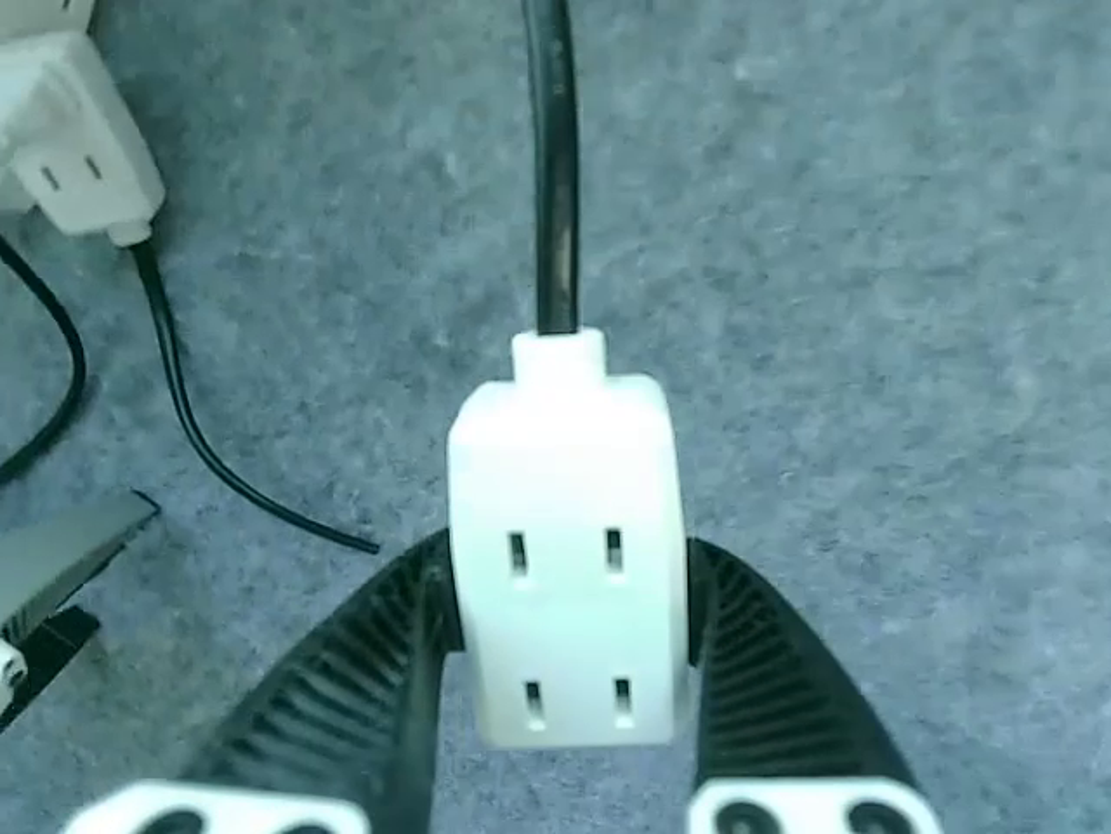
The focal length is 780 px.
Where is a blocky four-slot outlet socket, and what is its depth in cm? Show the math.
Pixel: (559, 504)
Endpoints: (555, 336), (579, 745)
Size in the image = √((579 − 555)² + (745 − 336)²) = 410 px
Real size ≈ 6.1 cm
Depth = focal length × real size ÷ size in the image = 780 × 6.1 ÷ 410 = 11.6 cm
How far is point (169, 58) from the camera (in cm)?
23.5
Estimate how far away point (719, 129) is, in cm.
20.1
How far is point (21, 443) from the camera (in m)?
0.282
